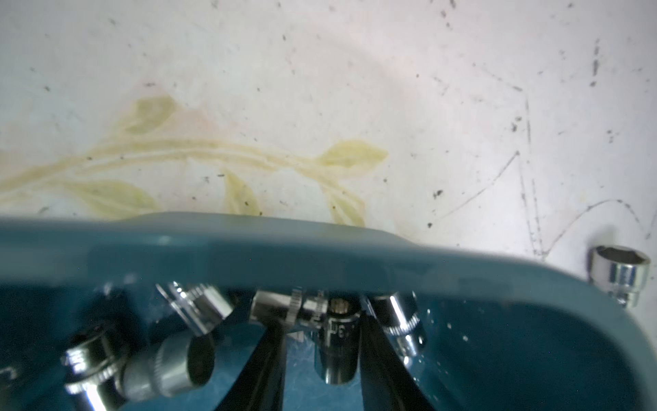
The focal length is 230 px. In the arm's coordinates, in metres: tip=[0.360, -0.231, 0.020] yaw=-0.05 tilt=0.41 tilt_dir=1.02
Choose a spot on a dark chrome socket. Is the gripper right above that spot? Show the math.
Dark chrome socket: at (338, 348)
Spot straight below the gripper: (324, 330)
Error right in the picture ≈ 0.002 m
Error up in the picture ≈ 0.004 m
Picture right, in the arm's axes = (cos(yaw), sin(yaw)) = (cos(-0.05), sin(-0.05)) = (0.999, -0.050)
Picture up, in the arm's axes = (-sin(yaw), cos(yaw)) = (0.050, 0.999)
Move = error right × picture right + error up × picture up = 0.002 × (0.999, -0.050) + 0.004 × (0.050, 0.999) = (0.002, 0.004) m
Goal = tip + move = (0.360, -0.231) + (0.002, 0.004) = (0.362, -0.227) m
Distance to move = √(0.002² + 0.004²) = 0.004 m
Lined up (within 0.02 m)? 0.004 < 0.02, so yes
